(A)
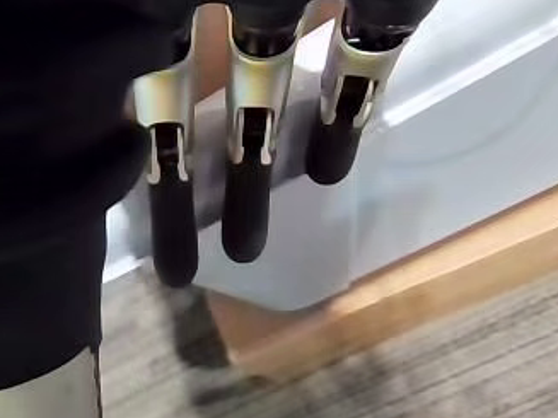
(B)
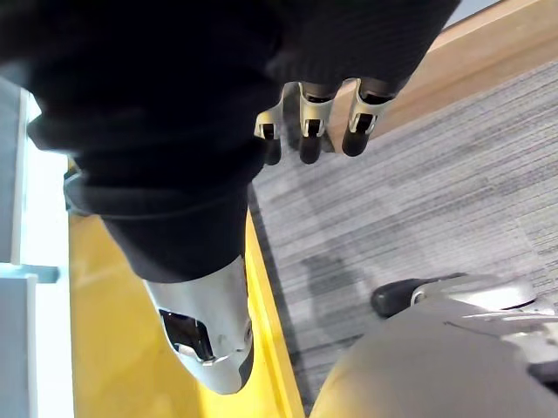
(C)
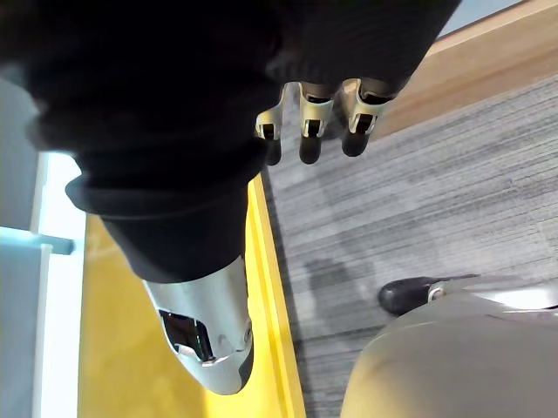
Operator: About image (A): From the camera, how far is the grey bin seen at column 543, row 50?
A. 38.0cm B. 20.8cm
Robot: B.
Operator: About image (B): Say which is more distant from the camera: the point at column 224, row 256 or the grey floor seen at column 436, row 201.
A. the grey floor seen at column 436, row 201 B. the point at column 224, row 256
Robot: A.
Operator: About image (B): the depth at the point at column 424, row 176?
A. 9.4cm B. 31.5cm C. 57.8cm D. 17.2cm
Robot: C.
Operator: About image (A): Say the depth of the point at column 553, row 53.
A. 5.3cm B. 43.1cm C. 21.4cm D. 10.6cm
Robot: C.
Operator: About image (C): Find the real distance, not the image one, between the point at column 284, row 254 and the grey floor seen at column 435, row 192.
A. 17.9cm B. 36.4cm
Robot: B.
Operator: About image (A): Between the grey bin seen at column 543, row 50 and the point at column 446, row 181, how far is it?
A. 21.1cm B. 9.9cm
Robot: B.
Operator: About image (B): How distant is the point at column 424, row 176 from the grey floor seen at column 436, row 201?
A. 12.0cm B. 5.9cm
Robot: B.
